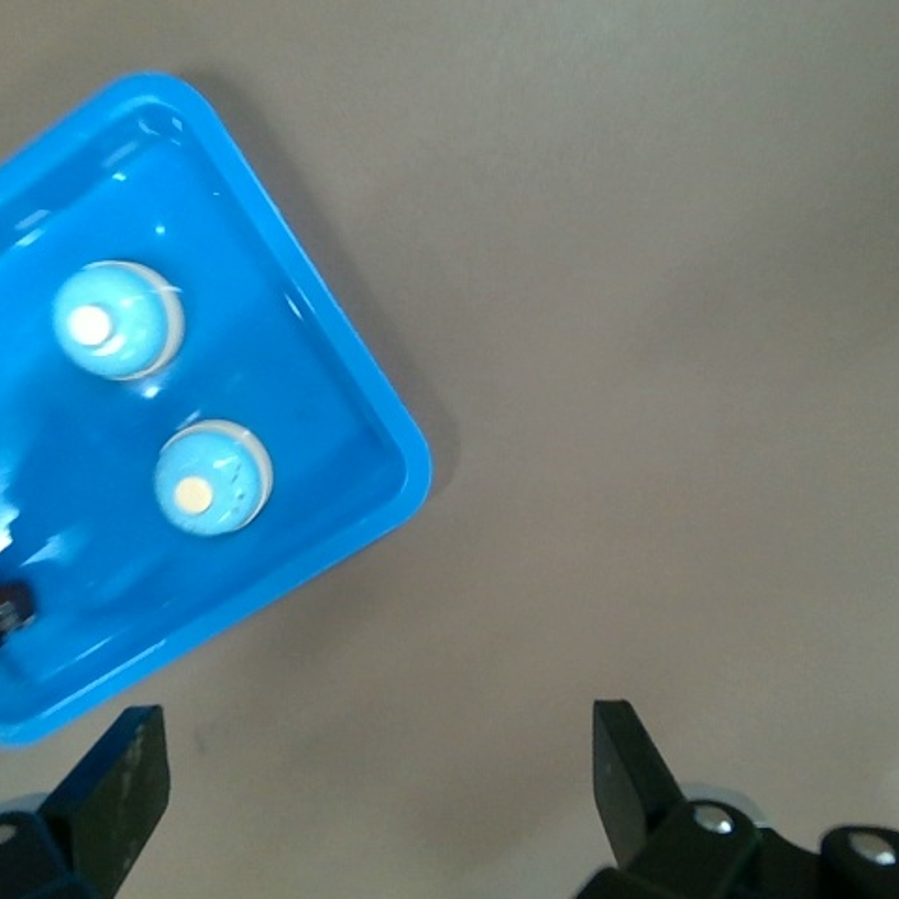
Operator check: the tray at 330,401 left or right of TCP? For the tray at 330,401, it's left.
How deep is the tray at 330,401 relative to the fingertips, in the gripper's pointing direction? About 26.2 cm, forward only.
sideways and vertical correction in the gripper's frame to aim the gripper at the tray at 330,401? Move the gripper 4.2 cm left and 5.9 cm up.
